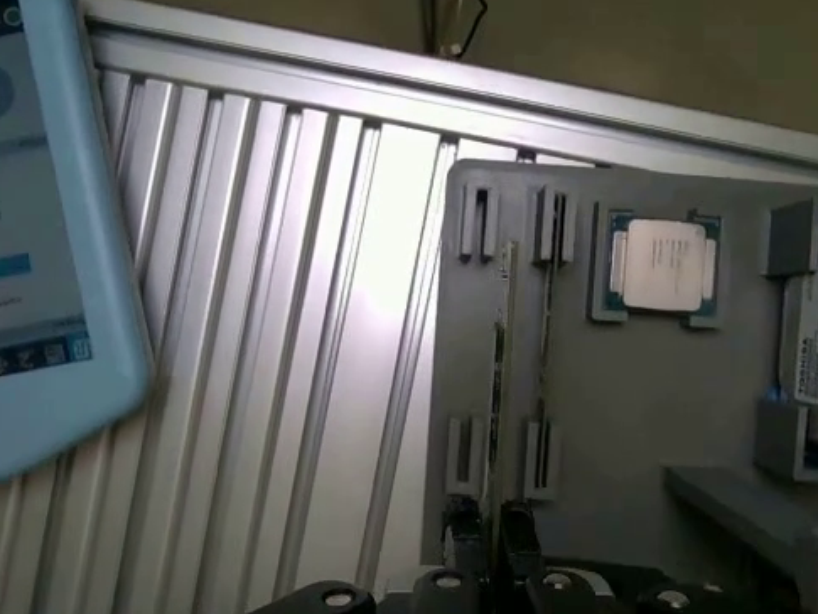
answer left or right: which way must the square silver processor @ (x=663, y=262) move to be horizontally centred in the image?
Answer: Left.
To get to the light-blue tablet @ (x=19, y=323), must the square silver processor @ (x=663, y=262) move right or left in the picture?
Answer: Left.
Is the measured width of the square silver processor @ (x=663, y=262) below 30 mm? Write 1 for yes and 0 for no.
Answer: 0
